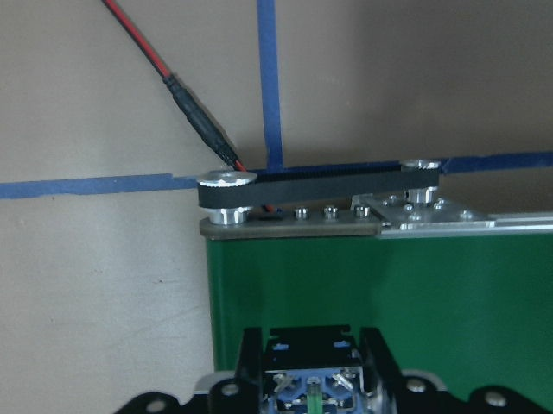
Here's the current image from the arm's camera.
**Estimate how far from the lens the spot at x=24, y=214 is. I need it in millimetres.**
The camera depth at the spot at x=24, y=214 is 244 mm.

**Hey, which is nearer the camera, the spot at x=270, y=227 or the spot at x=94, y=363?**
Of the two, the spot at x=270, y=227 and the spot at x=94, y=363, the one nearest the camera is the spot at x=270, y=227.

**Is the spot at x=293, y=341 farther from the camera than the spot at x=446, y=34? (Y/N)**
N

